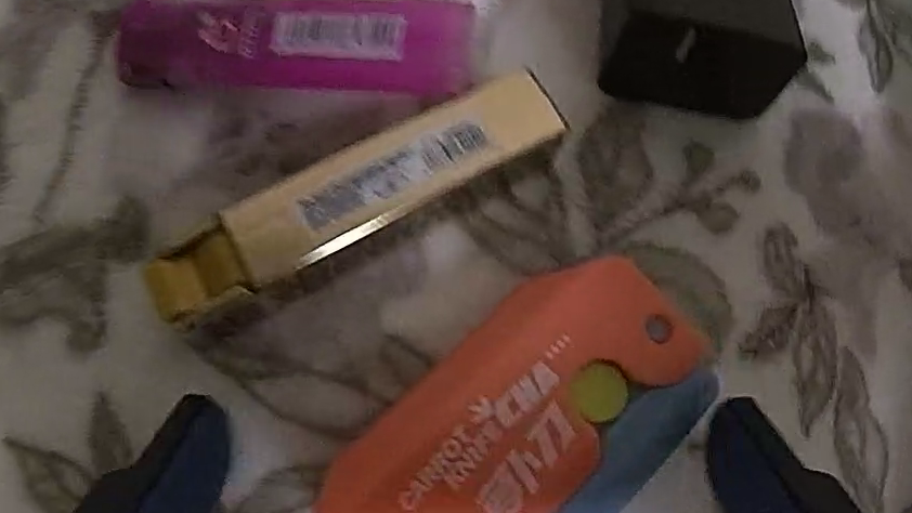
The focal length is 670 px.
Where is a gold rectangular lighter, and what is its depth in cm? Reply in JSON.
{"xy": [251, 246], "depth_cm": 10.8}
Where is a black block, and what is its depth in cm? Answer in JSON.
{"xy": [696, 30], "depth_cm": 12.6}
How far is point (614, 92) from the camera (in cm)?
14.7
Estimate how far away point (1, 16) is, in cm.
14.0
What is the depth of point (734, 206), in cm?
14.3
